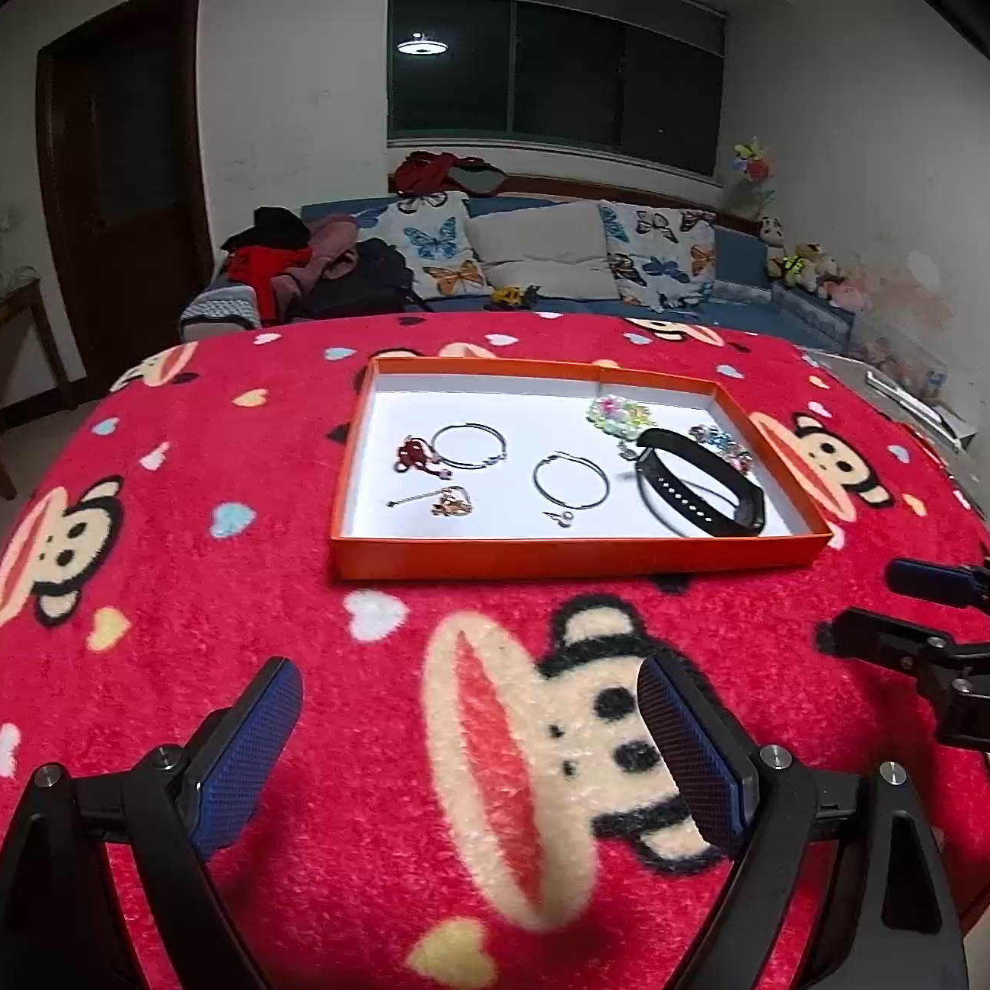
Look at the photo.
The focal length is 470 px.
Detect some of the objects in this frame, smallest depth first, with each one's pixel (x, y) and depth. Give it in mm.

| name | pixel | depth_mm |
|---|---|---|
| black smart band | [748, 519] | 253 |
| stuffed toy | [830, 274] | 1467 |
| white pillow | [429, 232] | 1486 |
| stuffed toy | [802, 269] | 1567 |
| white pillow | [560, 250] | 1588 |
| white pillow | [660, 258] | 1603 |
| stuffed toy | [771, 231] | 1702 |
| blue sofa | [743, 298] | 1813 |

